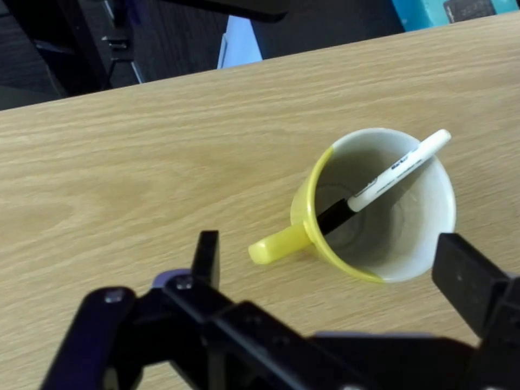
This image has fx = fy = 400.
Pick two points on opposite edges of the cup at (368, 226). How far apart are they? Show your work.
Real size: about 9.6 cm
Opposite edges: (306, 177), (425, 271)
Size in the image = sqrt((425 - 306)^2 + (271 - 177)^2) = 152 px
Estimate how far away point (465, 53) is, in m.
0.411
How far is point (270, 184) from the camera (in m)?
0.352
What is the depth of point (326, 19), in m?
0.623
